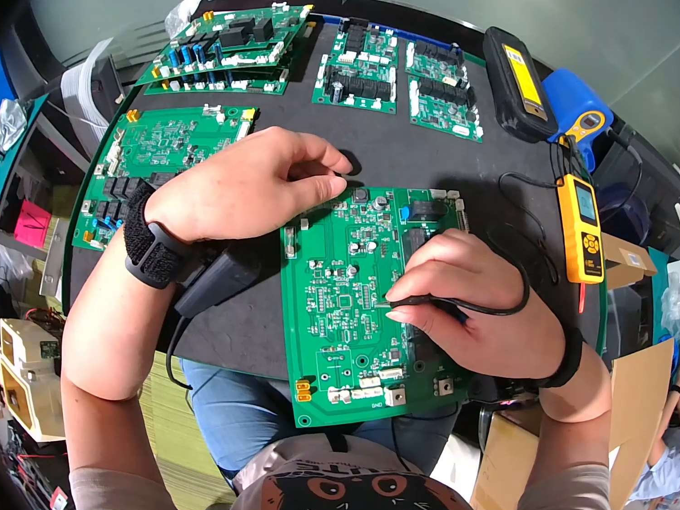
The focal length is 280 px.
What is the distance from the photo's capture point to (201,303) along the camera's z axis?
179 millimetres

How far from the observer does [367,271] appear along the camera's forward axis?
0.760ft

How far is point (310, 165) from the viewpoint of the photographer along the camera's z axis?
0.233 meters

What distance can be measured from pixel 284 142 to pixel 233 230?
2.53 inches

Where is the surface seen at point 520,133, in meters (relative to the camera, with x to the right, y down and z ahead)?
(0.237, -0.165, 0.290)

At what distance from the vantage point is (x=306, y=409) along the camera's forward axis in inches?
7.82

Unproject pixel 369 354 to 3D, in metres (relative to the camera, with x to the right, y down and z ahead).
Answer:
(0.023, 0.081, 0.216)

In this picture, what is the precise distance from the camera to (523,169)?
0.951 feet

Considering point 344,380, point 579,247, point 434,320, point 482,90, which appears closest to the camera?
point 434,320

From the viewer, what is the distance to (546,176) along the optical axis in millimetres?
295

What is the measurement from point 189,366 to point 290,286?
20.60 inches

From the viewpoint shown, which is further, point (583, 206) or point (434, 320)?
point (583, 206)

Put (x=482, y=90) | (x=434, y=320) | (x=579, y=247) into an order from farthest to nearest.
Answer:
(x=482, y=90) → (x=579, y=247) → (x=434, y=320)

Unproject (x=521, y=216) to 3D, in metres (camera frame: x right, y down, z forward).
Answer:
(0.205, -0.044, 0.268)

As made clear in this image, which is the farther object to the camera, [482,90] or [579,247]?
[482,90]

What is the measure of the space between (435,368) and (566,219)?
0.832 ft

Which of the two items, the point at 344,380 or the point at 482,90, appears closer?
the point at 344,380

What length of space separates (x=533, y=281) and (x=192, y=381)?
2.171ft

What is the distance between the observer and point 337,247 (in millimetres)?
232

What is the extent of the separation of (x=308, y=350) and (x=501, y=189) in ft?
0.873

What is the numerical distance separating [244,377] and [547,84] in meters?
0.781

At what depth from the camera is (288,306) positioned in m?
0.216

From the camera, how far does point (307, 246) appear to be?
229 mm
